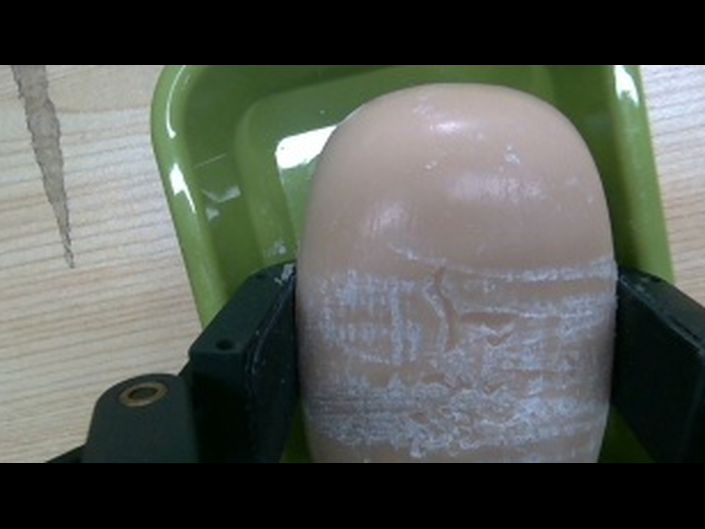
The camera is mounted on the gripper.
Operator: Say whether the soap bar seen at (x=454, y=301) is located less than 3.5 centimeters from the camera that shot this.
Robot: Nope
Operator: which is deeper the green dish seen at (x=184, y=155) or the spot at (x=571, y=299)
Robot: The green dish seen at (x=184, y=155)
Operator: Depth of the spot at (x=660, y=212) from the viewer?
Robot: Around 8.8 centimeters
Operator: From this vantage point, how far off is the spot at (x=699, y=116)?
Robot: Around 11.8 centimeters
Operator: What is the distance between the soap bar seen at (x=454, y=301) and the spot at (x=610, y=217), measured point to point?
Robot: Around 4.3 centimeters
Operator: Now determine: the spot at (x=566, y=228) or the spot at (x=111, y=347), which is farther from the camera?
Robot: The spot at (x=111, y=347)
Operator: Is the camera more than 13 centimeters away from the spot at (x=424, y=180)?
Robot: Nope
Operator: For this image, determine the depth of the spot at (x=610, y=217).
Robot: Around 9.0 centimeters
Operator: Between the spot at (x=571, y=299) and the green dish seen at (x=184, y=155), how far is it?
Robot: Around 7.2 centimeters
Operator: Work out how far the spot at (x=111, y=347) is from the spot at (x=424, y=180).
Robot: Around 10.9 centimeters
